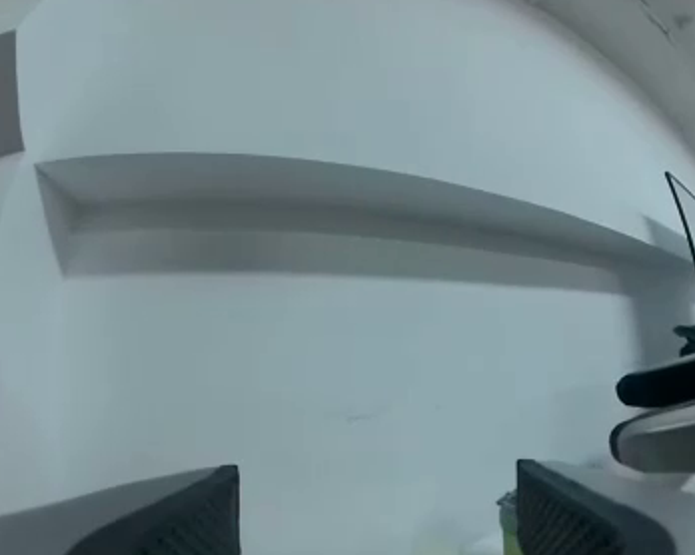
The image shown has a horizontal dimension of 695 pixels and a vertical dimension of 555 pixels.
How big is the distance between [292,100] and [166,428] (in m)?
0.642

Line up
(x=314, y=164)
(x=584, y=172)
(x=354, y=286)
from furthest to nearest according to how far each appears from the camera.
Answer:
(x=584, y=172) > (x=354, y=286) > (x=314, y=164)

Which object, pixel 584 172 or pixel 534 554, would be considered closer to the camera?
pixel 534 554

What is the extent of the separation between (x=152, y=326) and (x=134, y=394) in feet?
0.425

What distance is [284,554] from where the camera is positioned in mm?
422

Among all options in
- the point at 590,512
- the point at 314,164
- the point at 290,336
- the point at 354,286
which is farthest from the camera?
the point at 354,286

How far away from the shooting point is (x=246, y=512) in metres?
0.441

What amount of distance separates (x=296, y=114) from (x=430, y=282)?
17.40 inches

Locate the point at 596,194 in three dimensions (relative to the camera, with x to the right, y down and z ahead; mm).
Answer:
(709, -267, 704)

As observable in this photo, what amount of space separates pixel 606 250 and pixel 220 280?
43.14 inches

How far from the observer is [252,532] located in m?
0.428

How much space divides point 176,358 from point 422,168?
57.7 centimetres

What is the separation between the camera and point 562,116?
31.34 inches

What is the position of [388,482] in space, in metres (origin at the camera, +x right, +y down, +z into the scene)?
(0.073, 0.401, 0.505)

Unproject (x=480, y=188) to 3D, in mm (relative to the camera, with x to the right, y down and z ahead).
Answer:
(264, -187, 572)

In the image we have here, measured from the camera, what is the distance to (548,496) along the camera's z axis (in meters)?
0.053

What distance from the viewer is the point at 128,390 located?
47.5cm

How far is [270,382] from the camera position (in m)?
0.533

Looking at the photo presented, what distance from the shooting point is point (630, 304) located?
2.736 ft

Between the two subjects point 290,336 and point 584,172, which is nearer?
point 290,336

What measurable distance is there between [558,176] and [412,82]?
438 millimetres

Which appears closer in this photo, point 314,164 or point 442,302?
point 314,164

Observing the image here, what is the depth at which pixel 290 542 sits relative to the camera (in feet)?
1.419
